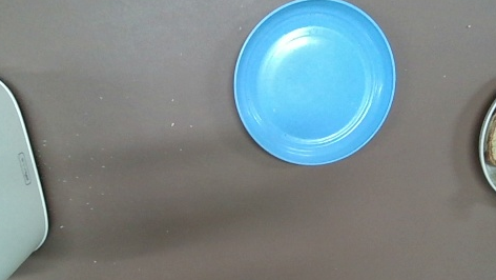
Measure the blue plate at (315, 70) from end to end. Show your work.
Physical span ≈ 19.8 cm
Endpoints: (237, 107), (392, 55)
Span in pixels = √((392 − 237)² + (107 − 55)²) = 163 px
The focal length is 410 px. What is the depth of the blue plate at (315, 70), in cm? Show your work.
Depth = focal length × physical span ÷ span in pixels = 410 × 19.8 ÷ 163 = 49.8 cm
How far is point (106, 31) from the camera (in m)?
0.473
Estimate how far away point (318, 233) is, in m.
0.565
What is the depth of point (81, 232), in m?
0.533
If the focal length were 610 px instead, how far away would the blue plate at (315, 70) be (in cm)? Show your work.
Depth = focal length × physical span ÷ span in pixels = 610 × 19.8 ÷ 163 = 74.1 cm
